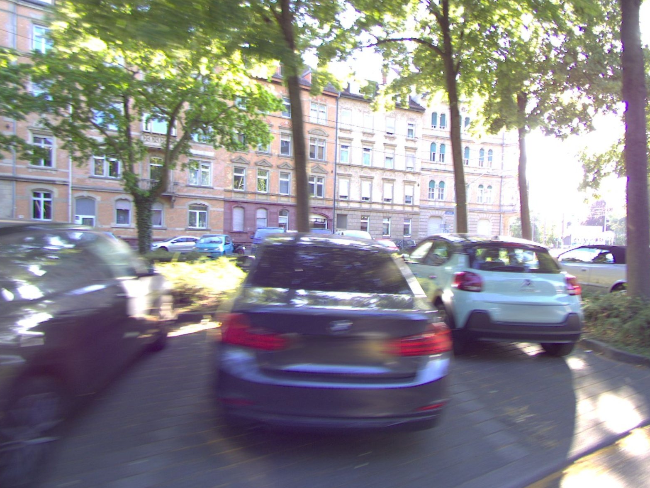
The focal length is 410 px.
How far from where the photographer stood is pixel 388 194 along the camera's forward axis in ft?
149

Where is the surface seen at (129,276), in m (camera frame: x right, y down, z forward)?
(-1.91, 0.31, 3.97)

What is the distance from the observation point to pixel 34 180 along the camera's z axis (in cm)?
2863

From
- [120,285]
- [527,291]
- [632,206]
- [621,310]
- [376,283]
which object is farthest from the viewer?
[632,206]

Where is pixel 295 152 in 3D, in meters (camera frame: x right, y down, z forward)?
(-0.59, -1.73, 8.07)

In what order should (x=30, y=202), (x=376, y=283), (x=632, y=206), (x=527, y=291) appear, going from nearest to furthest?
(x=376, y=283)
(x=527, y=291)
(x=632, y=206)
(x=30, y=202)

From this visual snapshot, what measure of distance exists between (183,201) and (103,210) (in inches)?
235

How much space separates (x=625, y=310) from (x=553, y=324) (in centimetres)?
227

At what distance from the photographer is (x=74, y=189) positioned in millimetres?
29960

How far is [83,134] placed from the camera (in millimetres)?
20223

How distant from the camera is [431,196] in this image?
48.0 m

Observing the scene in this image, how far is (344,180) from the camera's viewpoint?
42829 millimetres

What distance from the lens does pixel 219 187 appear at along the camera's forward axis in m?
35.9

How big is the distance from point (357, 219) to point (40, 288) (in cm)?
4163

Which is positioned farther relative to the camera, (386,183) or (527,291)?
(386,183)

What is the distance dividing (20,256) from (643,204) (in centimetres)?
797

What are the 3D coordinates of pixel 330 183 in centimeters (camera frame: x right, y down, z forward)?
(61, -597, 4203)

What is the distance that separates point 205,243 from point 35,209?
23526 millimetres

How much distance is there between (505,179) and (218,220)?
3552cm

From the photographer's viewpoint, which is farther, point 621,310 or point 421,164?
point 421,164

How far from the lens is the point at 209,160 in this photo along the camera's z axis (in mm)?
35326

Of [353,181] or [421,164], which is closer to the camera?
[353,181]

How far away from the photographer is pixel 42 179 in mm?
28875
